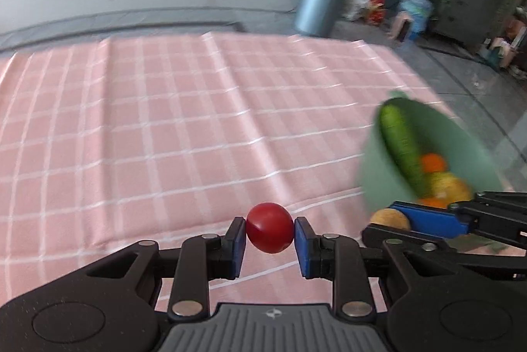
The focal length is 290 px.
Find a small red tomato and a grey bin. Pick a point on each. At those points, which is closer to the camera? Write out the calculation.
Small red tomato: at (270, 228), depth ≈ 13.6 cm
Grey bin: at (321, 0), depth ≈ 136.6 cm
Depths: 13.6 < 136.6
Closer: small red tomato
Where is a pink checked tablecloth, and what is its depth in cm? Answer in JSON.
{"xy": [156, 129], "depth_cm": 29.4}
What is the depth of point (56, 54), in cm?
33.1
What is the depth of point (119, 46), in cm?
37.5
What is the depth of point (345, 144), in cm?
35.3
